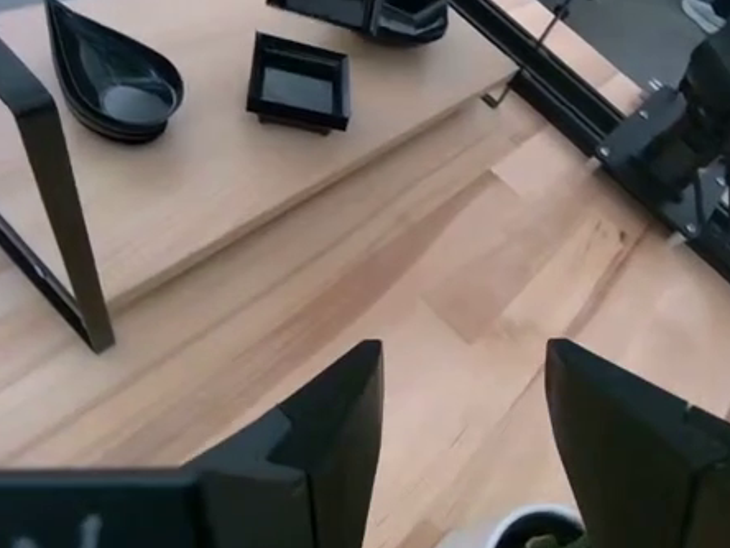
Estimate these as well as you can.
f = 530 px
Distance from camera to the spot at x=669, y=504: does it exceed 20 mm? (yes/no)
Yes
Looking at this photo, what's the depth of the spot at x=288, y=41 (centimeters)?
35.6 cm
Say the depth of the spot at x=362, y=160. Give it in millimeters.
366 mm
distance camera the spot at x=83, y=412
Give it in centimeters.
27.9 cm
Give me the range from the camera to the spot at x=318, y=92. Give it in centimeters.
35.3 cm
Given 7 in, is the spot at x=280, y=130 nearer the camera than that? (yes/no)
No
